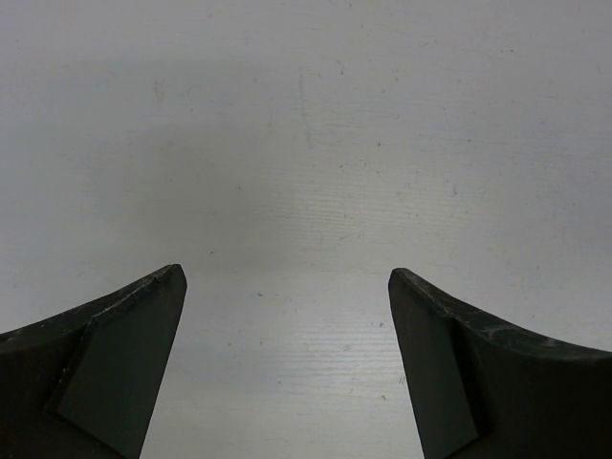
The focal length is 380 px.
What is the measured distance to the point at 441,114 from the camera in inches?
11.52

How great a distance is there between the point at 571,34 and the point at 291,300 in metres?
0.309

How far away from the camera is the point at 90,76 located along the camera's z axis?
28.0 centimetres

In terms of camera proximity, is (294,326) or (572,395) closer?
(572,395)

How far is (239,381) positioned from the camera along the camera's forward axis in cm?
27.9

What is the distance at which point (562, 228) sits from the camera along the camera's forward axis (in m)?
0.295

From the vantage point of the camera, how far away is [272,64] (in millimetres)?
287

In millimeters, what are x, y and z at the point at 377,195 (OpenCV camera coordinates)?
(60, -29, 288)

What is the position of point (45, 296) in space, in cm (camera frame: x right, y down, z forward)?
(-18.7, 4.7, 27.3)

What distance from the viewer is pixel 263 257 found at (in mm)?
282

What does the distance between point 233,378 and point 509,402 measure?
244mm

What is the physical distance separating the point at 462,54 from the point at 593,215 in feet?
0.545

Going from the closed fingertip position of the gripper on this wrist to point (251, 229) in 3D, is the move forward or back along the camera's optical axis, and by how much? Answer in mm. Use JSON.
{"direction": "forward", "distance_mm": 133}

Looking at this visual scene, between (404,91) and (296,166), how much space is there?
4.06 inches

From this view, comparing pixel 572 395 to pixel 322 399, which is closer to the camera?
pixel 572 395

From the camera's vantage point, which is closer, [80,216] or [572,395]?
[572,395]

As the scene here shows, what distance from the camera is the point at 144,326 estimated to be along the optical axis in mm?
114

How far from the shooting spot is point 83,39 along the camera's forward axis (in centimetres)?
28.0

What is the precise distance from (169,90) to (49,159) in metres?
0.103

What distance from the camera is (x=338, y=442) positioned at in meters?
0.281

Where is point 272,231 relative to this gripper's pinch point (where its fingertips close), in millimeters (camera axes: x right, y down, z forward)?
(-15, -18, 134)

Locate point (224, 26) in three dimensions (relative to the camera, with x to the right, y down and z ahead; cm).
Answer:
(-5.7, -15.9, 28.6)

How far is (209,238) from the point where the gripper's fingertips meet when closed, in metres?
0.145

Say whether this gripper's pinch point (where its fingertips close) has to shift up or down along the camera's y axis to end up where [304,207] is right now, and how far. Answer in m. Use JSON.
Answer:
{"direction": "up", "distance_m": 0.036}

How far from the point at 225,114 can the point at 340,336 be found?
189 millimetres
